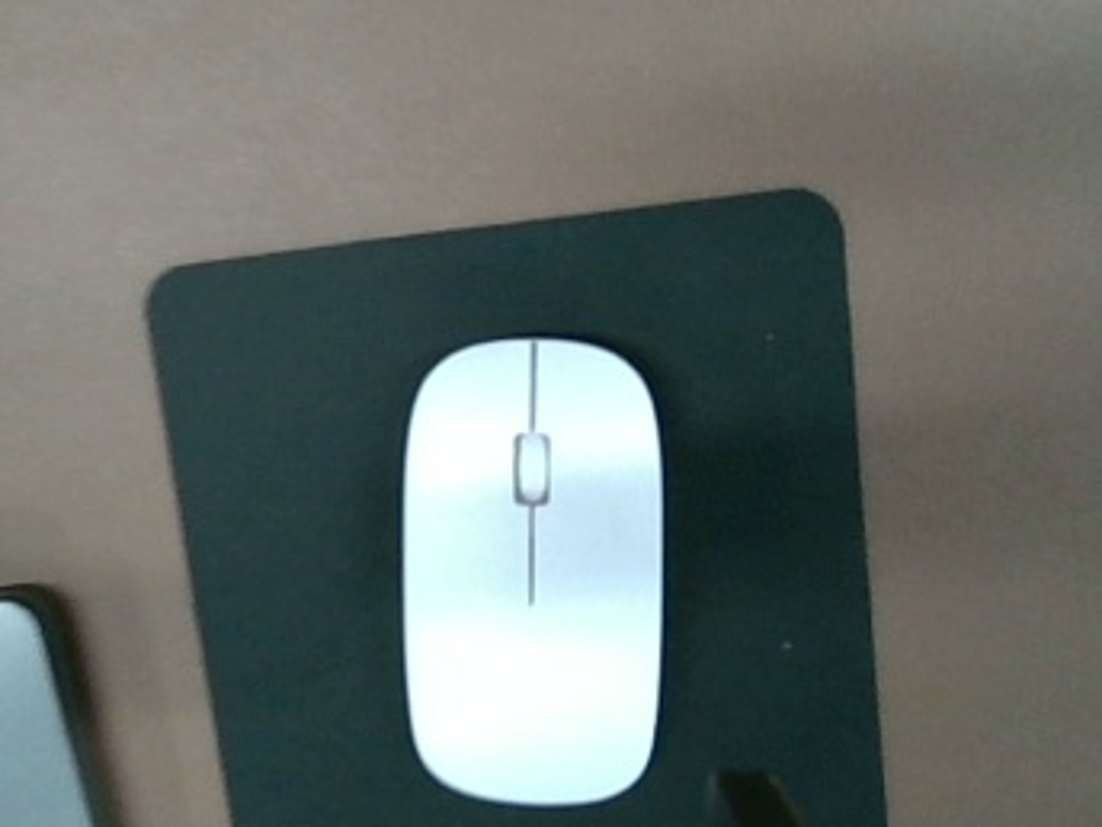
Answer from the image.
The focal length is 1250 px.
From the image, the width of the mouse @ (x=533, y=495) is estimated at 5.9 cm.
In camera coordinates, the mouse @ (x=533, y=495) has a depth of 28.3 cm.
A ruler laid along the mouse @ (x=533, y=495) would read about 11.2 cm.
